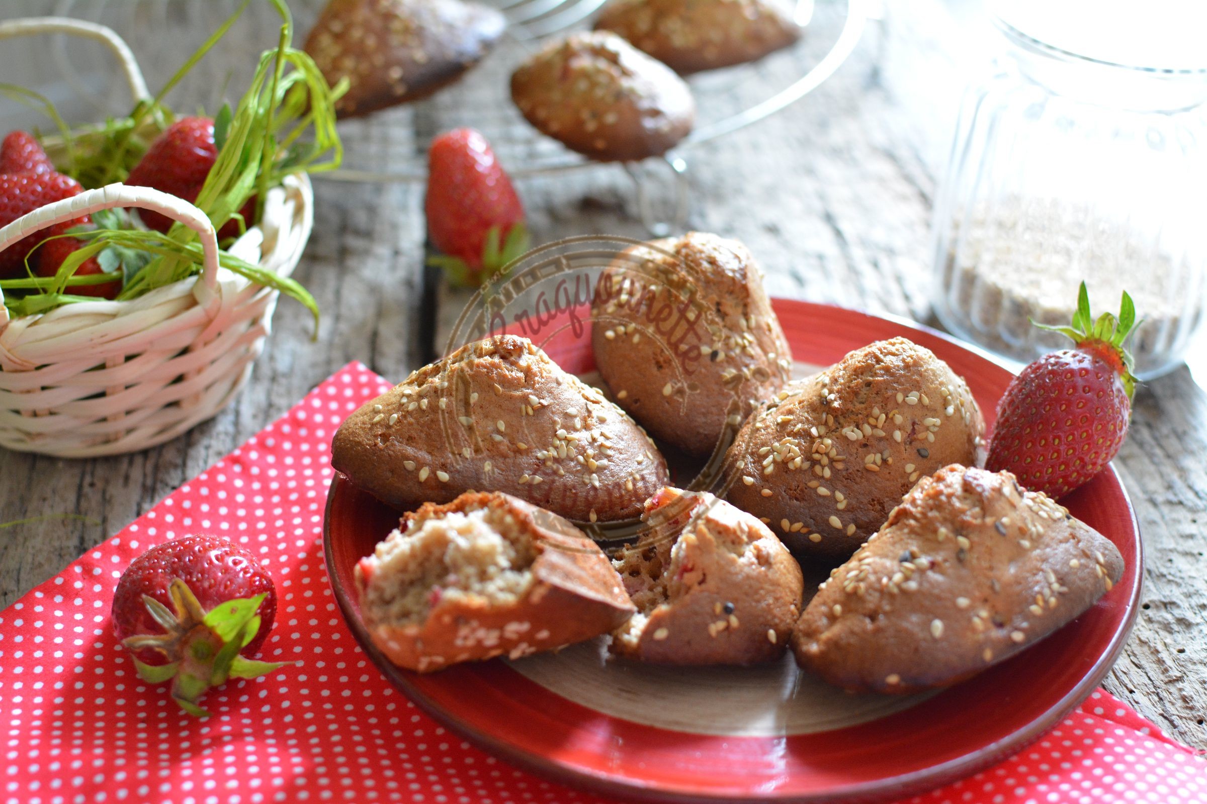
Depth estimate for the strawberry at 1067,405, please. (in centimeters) 33.1 centimeters or so.
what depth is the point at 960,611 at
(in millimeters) Roughly 295 millimeters from the viewpoint.
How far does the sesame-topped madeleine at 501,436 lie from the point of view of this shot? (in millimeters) 331 millimeters.
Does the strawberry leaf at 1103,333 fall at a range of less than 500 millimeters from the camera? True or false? true
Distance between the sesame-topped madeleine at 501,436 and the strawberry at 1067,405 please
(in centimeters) That's roughly 12.1 centimeters.
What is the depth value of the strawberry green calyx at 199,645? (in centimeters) 30.8 centimeters or so.
